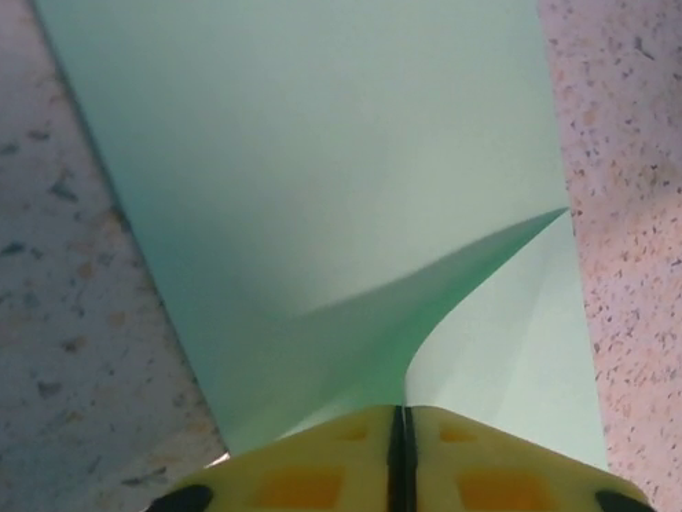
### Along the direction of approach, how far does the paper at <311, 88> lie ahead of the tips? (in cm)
2.9

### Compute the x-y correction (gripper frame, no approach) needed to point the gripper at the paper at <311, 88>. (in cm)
left 1.7 / up 5.2

